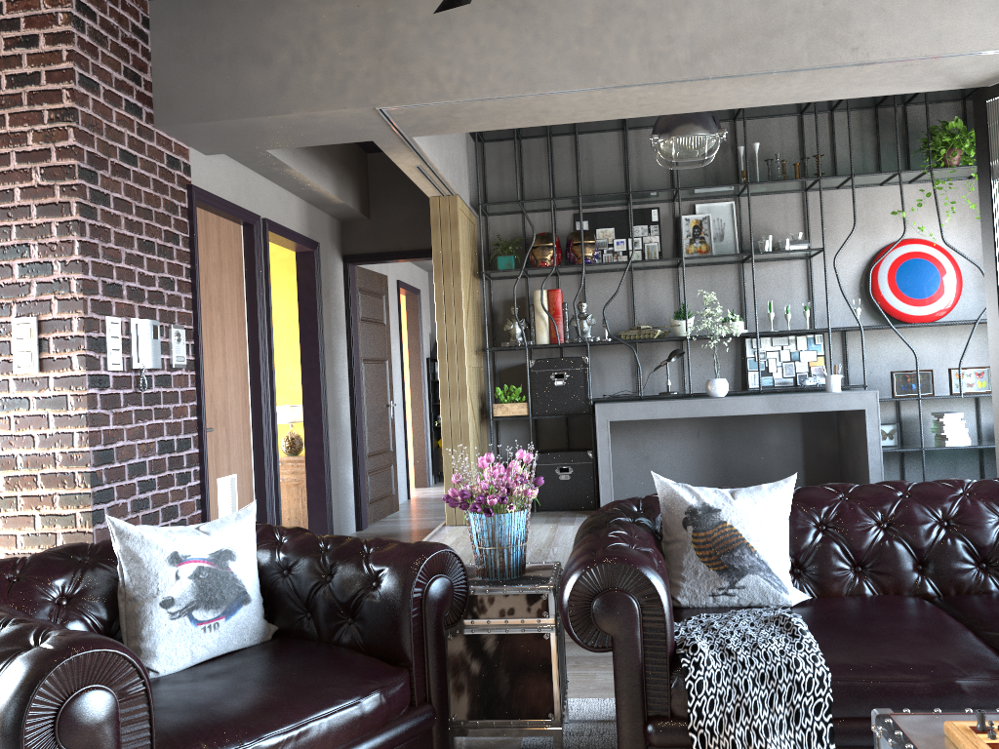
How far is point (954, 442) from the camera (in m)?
6.93
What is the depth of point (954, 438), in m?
6.94
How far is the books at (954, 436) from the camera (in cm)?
695.3
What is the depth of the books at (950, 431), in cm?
696.5
